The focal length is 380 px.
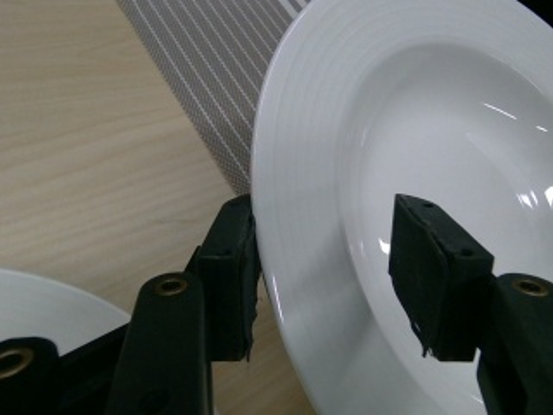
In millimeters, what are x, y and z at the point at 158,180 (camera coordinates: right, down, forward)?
(-70, -16, 228)

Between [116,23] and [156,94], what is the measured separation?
72mm

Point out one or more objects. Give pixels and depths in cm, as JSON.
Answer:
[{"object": "placemat", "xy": [208, 70], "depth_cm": 28.7}, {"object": "bowl", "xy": [324, 267], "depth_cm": 9.4}]

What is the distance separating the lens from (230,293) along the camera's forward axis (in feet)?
0.247

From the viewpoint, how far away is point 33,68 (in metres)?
0.239

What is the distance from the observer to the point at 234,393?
0.603 feet

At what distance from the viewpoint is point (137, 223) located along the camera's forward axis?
0.210 metres

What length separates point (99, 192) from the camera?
21.2cm

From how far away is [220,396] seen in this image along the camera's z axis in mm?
181

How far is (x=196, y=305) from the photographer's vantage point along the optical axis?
0.066 m

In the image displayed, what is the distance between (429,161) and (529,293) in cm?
10.5

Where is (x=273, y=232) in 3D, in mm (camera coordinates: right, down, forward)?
(-1, 6, 92)

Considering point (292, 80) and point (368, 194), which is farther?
point (368, 194)

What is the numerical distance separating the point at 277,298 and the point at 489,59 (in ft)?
0.491

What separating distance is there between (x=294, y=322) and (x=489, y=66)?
151mm

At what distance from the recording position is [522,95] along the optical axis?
0.170 metres

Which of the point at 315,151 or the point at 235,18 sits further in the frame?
the point at 235,18

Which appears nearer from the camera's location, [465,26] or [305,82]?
[305,82]
